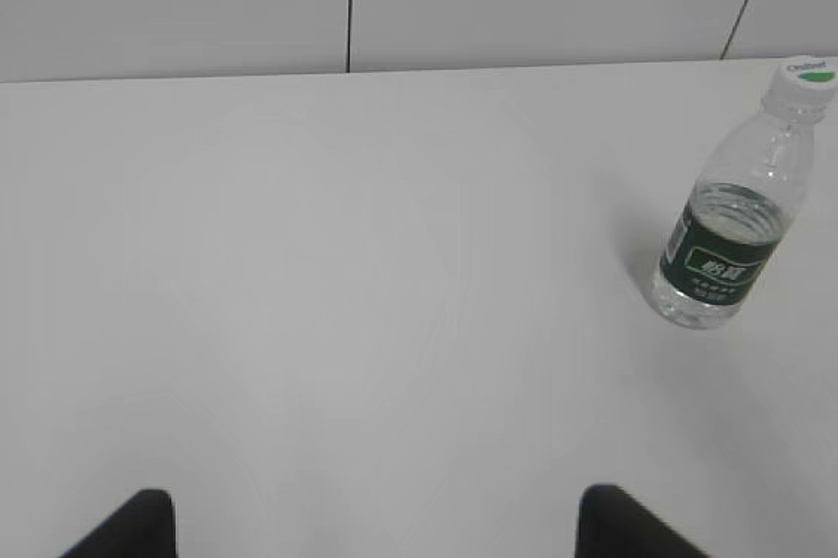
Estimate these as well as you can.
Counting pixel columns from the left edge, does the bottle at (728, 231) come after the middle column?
yes
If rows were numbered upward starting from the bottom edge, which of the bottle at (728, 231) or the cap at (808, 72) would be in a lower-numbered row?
the bottle
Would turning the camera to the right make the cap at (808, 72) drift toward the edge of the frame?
no
